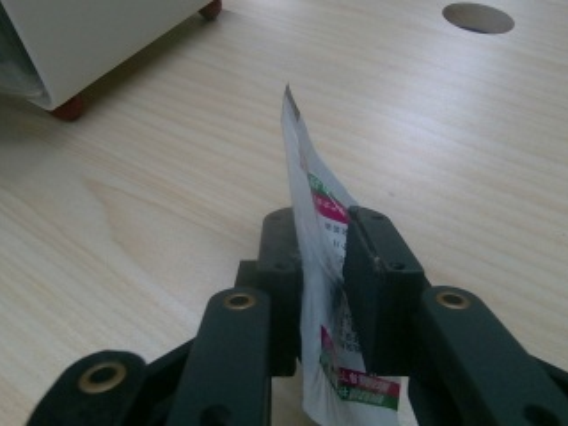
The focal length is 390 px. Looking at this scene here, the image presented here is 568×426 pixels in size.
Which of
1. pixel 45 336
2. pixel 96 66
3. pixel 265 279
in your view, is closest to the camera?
pixel 265 279

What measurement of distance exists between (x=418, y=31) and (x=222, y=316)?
0.840 ft

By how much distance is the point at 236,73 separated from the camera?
8.55 inches

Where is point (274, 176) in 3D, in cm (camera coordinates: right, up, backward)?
(-0.4, 1.6, -16.8)

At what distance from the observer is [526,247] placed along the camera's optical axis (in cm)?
14.8

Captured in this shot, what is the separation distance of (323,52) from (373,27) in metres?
0.049

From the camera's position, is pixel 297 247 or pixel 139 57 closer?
pixel 297 247

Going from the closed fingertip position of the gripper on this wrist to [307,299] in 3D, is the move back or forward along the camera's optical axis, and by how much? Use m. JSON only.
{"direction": "back", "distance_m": 0.031}

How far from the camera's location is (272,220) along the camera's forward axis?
0.096 meters

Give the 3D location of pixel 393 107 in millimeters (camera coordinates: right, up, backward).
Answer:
(57, 55, -202)

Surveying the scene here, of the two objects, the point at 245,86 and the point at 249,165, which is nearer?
the point at 249,165

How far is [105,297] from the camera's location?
131mm

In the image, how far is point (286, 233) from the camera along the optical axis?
9.0 centimetres

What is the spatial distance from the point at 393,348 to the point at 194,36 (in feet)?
0.753

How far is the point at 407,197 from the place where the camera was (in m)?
0.162

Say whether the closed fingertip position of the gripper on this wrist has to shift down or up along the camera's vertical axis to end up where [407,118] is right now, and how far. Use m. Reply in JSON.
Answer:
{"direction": "up", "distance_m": 0.055}

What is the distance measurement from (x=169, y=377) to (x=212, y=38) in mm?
226

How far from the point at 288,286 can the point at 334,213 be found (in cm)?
3.3

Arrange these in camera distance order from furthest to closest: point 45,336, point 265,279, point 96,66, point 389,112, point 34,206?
point 389,112 > point 96,66 > point 34,206 > point 45,336 > point 265,279

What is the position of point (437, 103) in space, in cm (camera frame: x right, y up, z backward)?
(8.2, 5.8, -20.4)

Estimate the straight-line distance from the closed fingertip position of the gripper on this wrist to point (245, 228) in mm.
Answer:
45

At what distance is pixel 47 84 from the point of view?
0.516ft

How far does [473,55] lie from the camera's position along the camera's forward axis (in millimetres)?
237

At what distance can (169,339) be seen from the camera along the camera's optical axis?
0.402 ft

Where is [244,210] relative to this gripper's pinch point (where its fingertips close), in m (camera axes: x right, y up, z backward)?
(-0.026, 0.008, -0.043)

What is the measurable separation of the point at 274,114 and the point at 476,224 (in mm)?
107

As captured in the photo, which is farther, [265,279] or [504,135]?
[504,135]
